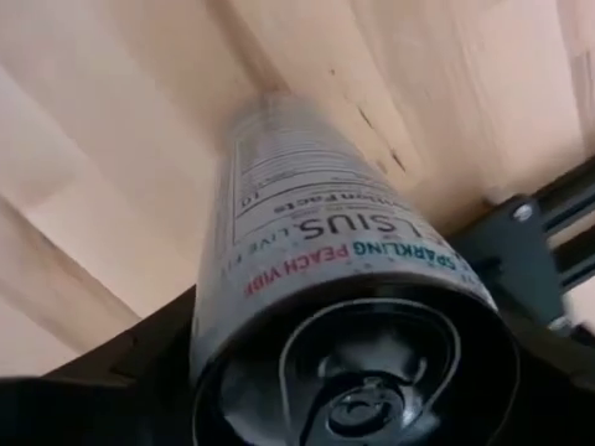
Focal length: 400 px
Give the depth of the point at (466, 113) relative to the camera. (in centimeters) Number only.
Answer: 21.5
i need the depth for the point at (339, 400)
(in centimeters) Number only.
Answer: 6.7
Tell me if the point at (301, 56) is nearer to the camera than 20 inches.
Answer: Yes
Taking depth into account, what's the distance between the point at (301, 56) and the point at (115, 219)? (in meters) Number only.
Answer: 0.121
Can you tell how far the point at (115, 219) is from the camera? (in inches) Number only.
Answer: 7.9
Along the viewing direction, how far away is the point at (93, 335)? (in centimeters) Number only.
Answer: 22.6
